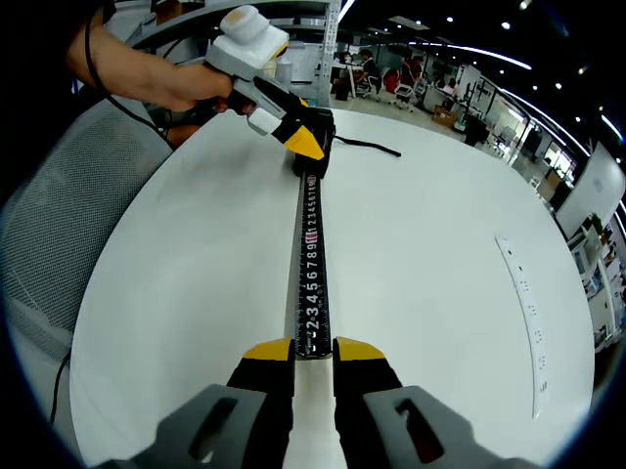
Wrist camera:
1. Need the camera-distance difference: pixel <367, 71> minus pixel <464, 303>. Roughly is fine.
273 centimetres
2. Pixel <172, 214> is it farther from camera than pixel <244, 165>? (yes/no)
No
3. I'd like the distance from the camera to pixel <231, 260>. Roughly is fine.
18 centimetres
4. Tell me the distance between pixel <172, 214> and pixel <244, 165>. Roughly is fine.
13 centimetres
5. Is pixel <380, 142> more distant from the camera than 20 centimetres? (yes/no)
Yes
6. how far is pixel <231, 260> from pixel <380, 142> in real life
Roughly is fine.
36 centimetres
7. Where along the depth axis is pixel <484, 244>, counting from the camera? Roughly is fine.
23 centimetres
